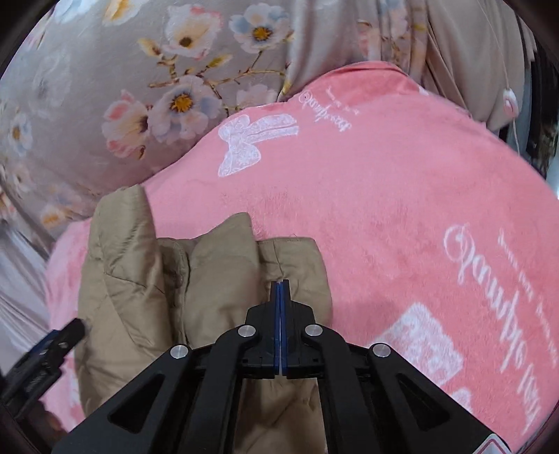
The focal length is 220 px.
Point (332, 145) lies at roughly 37.9 centimetres from the camera.
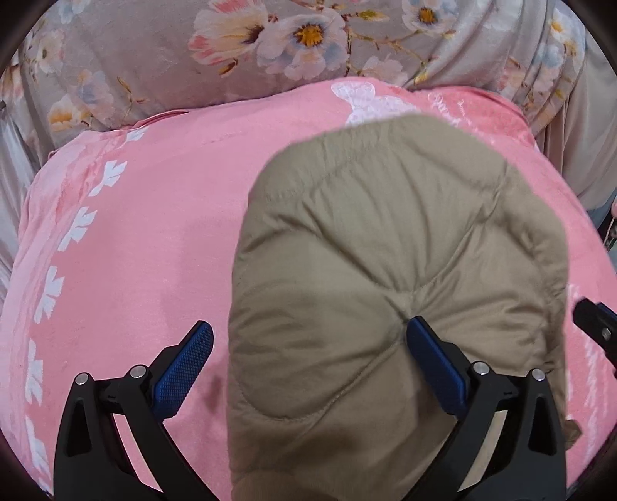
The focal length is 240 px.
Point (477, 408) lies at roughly 4.3 centimetres from the camera.
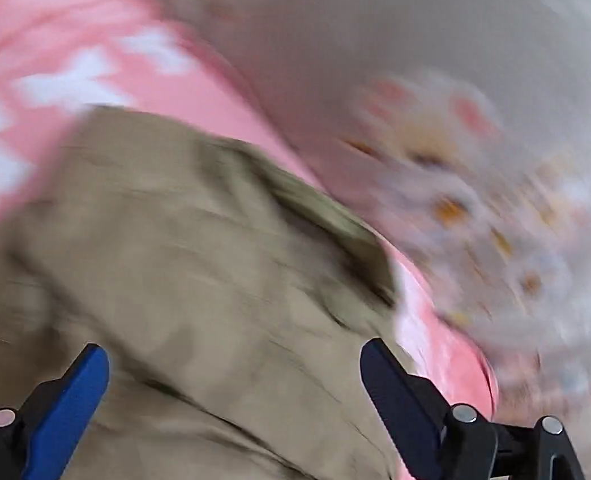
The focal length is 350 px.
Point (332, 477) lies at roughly 25.4 centimetres from the camera.
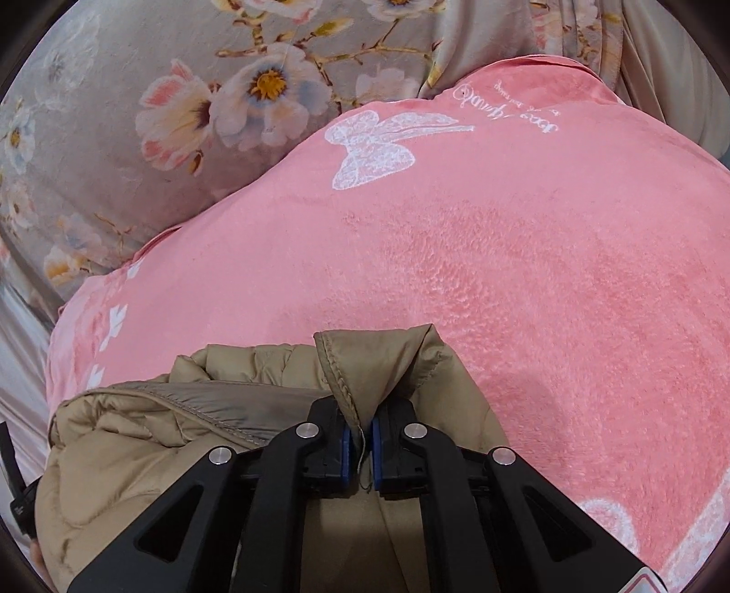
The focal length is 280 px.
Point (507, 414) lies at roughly 10.7 centimetres from the camera.
